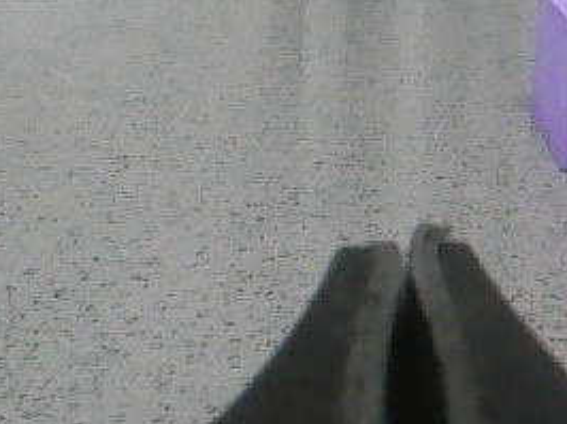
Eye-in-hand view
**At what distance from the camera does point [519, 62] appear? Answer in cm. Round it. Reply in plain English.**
Point [519, 62] appears at a camera distance of 51 centimeters.

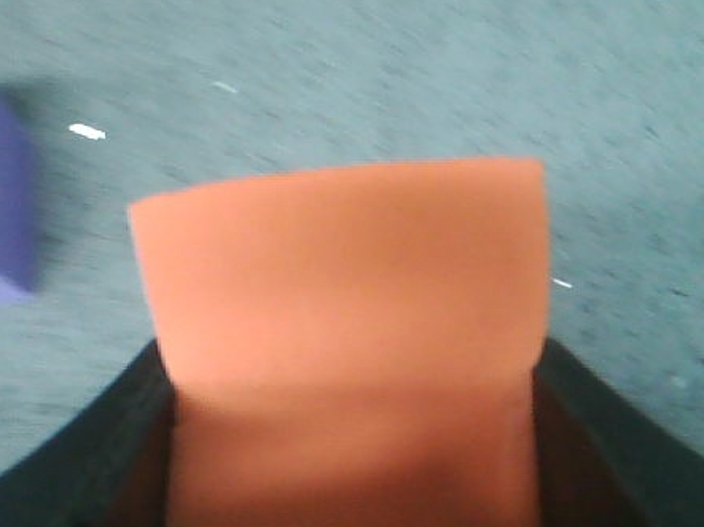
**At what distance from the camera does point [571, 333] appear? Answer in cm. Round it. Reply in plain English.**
Point [571, 333] appears at a camera distance of 25 centimeters.

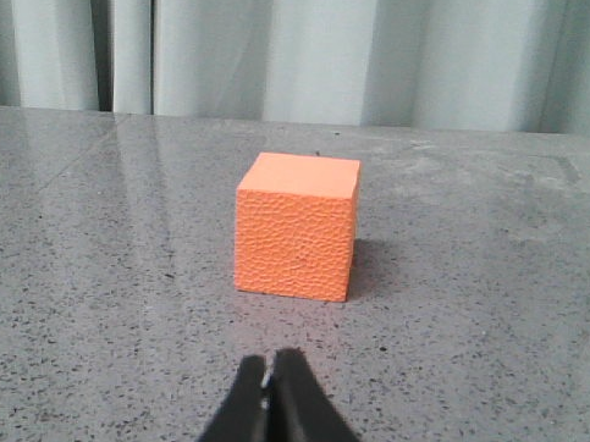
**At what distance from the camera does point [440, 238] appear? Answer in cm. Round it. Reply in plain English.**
Point [440, 238] appears at a camera distance of 40 centimeters.

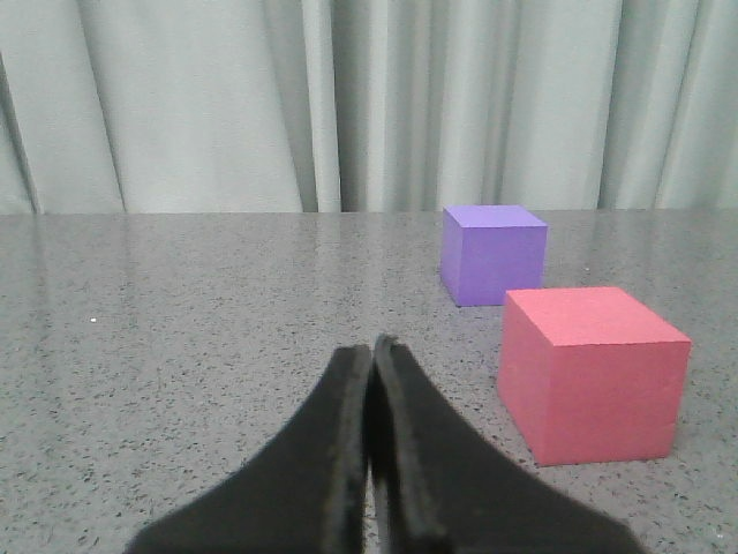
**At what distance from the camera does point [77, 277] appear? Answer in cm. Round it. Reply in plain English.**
Point [77, 277] appears at a camera distance of 46 centimeters.

